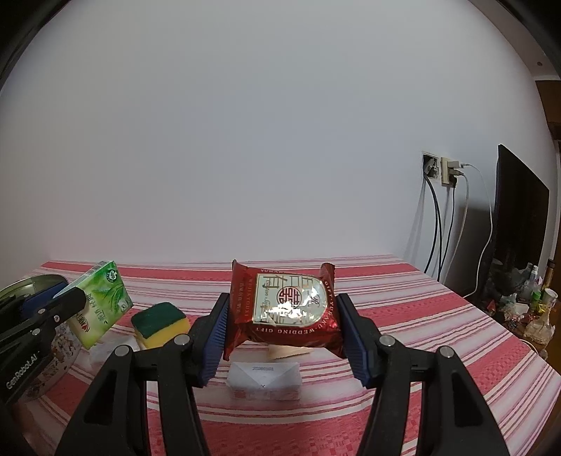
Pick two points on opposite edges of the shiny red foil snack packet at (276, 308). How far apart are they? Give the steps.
Actual span ~ 5.0 cm
Edge pixels: (229, 310), (336, 307)
Span in pixels = sqrt((336 - 229)**2 + (310 - 307)**2) = 107 px
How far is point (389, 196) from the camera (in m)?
0.515
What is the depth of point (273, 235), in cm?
50.4
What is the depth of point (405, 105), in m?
0.441
